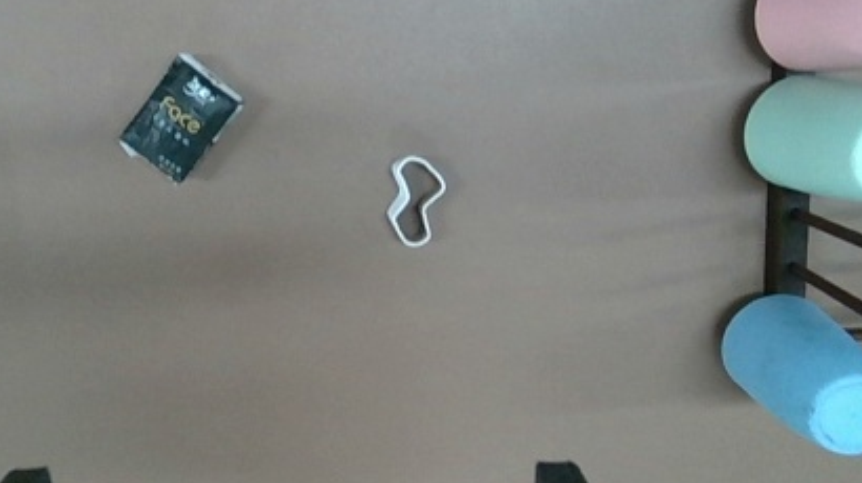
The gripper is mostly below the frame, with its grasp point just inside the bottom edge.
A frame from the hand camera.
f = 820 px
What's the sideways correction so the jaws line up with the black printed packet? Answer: 9.6 cm left
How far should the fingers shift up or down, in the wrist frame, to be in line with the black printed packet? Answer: 6.6 cm up
